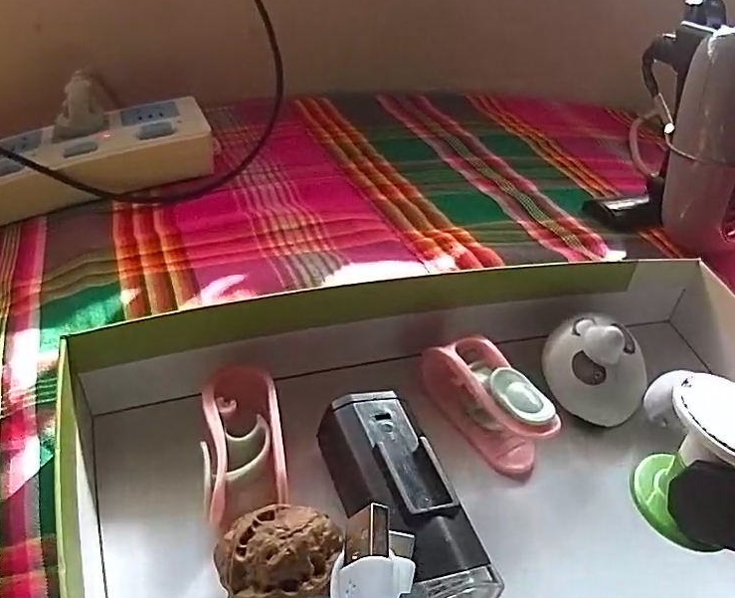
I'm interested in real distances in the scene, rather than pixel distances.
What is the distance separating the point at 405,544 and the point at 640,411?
0.124m

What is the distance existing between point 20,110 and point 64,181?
13.9 centimetres

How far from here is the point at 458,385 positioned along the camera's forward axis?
7.21 inches

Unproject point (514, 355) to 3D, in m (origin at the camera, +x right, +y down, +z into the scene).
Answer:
(0.053, 0.019, 0.219)

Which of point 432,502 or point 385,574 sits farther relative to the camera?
point 432,502

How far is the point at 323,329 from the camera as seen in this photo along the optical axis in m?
0.191

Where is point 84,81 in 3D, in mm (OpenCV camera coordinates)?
(-162, -138, 321)

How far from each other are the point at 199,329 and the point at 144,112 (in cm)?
22.1

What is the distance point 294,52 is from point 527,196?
20.6 cm

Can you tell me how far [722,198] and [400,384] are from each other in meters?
0.211

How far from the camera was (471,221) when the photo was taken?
0.307 metres

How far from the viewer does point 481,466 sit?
0.588ft

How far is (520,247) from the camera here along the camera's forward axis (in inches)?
11.34

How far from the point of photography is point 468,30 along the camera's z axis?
45.6cm

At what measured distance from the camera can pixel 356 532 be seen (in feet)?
0.396

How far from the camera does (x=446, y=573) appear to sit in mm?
129

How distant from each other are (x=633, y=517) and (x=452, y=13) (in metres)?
0.402

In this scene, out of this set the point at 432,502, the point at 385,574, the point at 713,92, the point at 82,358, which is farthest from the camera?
the point at 713,92

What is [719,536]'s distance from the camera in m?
0.110

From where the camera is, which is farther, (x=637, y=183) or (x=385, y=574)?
(x=637, y=183)

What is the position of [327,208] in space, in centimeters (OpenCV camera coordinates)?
(-1.9, -4.5, 30.2)

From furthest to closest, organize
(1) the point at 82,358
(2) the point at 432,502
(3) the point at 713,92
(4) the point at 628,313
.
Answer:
(3) the point at 713,92
(4) the point at 628,313
(1) the point at 82,358
(2) the point at 432,502
